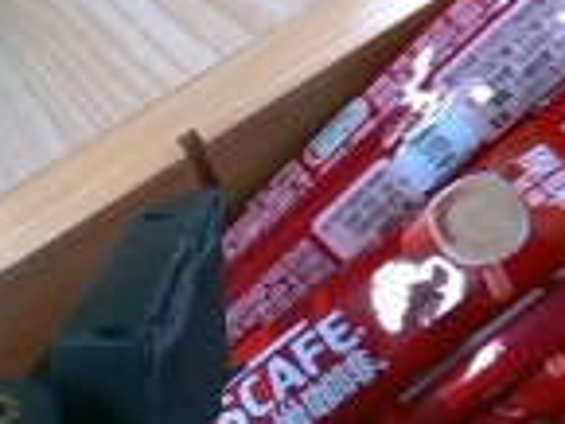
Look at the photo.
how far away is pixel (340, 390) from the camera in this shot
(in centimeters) 12.4 centimeters
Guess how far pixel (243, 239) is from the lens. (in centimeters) 14.3 centimeters
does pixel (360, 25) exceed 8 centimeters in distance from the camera yes
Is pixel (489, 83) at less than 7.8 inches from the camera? yes
